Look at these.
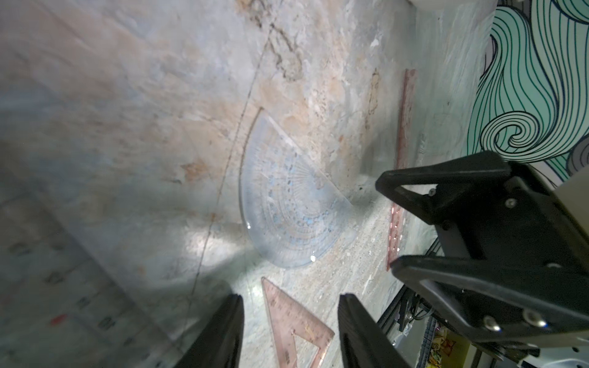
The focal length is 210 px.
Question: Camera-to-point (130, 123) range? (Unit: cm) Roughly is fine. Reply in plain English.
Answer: The estimated depth of point (130, 123) from the camera is 6 cm.

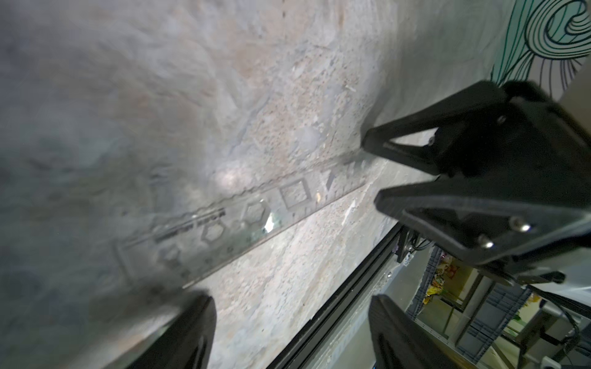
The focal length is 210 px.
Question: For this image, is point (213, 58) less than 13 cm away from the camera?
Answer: yes

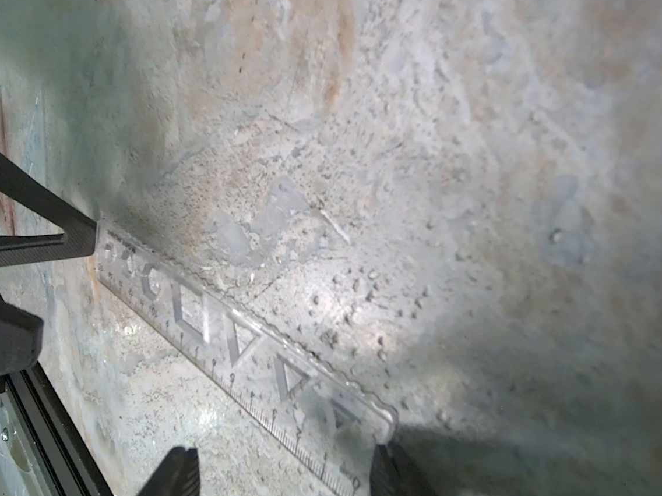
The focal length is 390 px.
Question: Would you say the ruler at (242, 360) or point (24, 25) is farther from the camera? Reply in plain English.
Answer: Comparing the ruler at (242, 360) with point (24, 25), the object at greater depth is point (24, 25).

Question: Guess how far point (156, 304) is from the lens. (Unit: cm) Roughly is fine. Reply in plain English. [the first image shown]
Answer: The distance from the camera to point (156, 304) is 7 cm.

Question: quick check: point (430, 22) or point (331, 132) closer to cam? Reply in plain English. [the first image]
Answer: When point (430, 22) and point (331, 132) are compared by distance to the camera, the closer is point (331, 132).

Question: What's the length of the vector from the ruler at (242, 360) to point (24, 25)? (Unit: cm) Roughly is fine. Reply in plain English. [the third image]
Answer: A straight line from the ruler at (242, 360) to point (24, 25) would be 24 cm long.

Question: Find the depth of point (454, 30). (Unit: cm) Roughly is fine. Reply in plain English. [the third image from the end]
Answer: The z-distance from the camera to point (454, 30) is 26 cm.

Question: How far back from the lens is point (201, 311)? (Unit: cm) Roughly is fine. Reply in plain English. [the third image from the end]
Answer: Relative to the camera, point (201, 311) sits at a depth of 9 cm.

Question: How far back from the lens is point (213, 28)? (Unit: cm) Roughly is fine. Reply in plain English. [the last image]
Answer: The depth of point (213, 28) is 12 cm.

